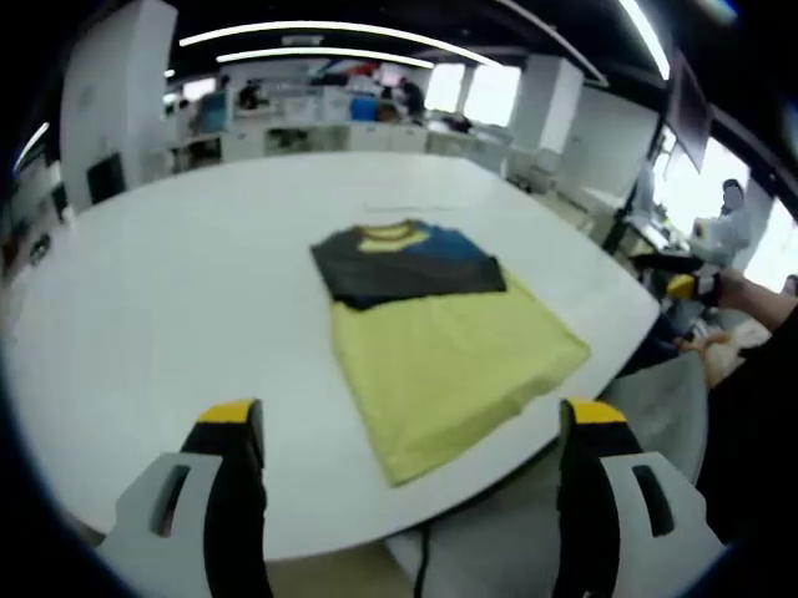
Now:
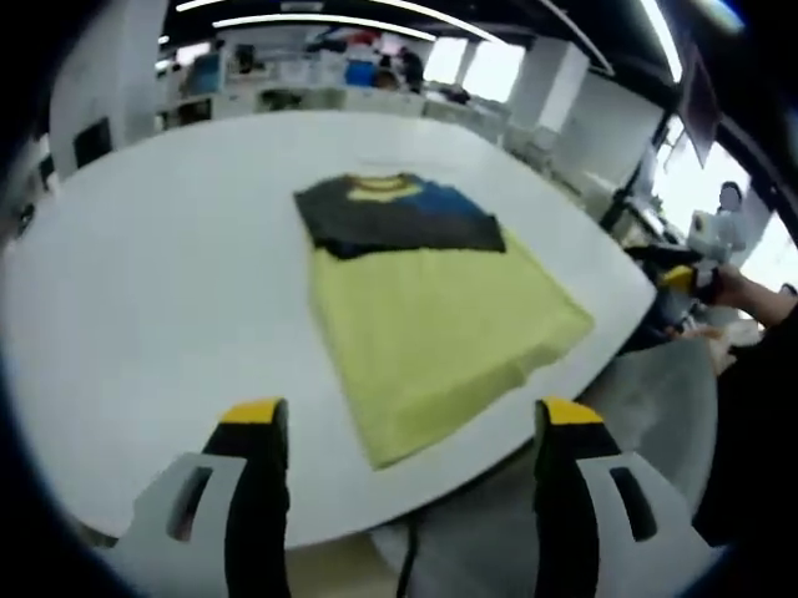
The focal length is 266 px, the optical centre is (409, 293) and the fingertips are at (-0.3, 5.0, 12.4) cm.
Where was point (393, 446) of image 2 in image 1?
[407, 468]
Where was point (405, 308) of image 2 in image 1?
[416, 352]
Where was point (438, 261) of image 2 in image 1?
[444, 306]
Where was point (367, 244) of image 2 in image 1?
[380, 296]
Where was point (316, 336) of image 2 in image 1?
[338, 380]
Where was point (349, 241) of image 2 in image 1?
[364, 294]
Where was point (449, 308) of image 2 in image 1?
[454, 350]
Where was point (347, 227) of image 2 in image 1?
[361, 280]
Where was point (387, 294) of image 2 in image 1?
[399, 341]
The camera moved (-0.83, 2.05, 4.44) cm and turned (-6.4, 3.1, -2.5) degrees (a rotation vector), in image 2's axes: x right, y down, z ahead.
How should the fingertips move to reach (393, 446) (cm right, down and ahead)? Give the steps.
Same point in image 1: (407, 468)
Lens distortion: too large to triangulate
Depth ≈ 18.4 cm
Right of the camera ≈ -1.2 cm
Down from the camera ≈ 12.1 cm
From the fingertips = (right, down, depth) - fingertips = (-1.2, 12.1, 18.4) - (-0.3, 5.0, 12.4) = (-0.9, 7.1, 6.0) cm
Between the fingers? no
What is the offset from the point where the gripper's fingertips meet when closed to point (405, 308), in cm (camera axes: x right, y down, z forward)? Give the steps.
Same point in image 1: (416, 352)
Lens distortion: too large to triangulate
Depth ≈ 28.0 cm
Right of the camera = (x - centre x) * depth / focal length = (405 - 409) * 28.0 / 266 = -0.4 cm
Down from the camera = (y - centre y) * depth / focal length = (308 - 293) * 28.0 / 266 = 1.6 cm
From the fingertips = (right, down, depth) - fingertips = (-0.4, 1.6, 28.0) - (-0.3, 5.0, 12.4) = (-0.1, -3.4, 15.6) cm
Between the fingers? no
